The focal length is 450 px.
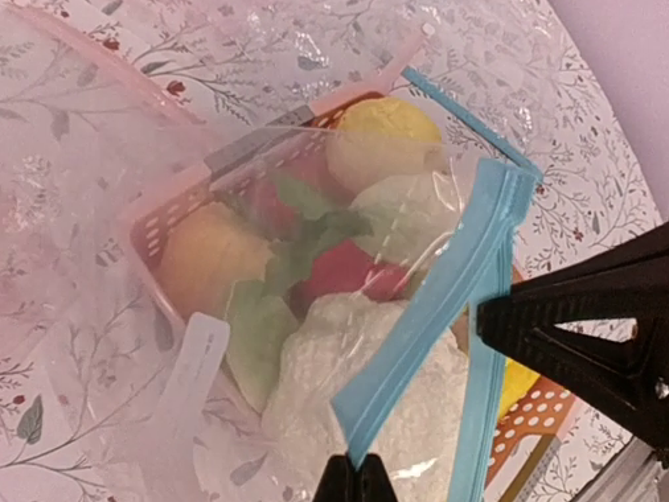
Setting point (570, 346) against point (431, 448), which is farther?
point (431, 448)

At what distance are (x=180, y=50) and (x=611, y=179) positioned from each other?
57.2cm

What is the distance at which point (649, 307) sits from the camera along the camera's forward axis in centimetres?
10.3

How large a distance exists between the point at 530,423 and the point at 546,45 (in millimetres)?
565

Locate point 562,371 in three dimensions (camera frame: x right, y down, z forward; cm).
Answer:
(7.2, 3.9, 12.8)

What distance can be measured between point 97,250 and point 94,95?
4.99 inches

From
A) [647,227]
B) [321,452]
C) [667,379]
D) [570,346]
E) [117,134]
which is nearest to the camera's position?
[667,379]

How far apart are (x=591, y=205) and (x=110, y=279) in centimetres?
53.9

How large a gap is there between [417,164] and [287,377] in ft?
0.448

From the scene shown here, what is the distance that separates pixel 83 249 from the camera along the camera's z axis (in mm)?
276

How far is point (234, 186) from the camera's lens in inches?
9.97

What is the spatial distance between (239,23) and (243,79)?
70 millimetres

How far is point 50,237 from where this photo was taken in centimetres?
26.9

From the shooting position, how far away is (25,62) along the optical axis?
0.951ft

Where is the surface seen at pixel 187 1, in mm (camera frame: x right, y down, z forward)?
(-142, -234, 367)

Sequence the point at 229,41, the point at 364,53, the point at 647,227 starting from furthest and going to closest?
the point at 647,227 → the point at 364,53 → the point at 229,41

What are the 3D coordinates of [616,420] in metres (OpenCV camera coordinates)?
(0.091, 0.056, 0.119)

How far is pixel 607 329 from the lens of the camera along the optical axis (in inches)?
17.87

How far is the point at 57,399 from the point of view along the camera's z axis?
9.51 inches

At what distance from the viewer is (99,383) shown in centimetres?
25.6

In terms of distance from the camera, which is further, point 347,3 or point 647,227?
point 647,227

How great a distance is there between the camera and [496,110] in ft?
1.593

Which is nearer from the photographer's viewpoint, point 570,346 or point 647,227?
point 570,346
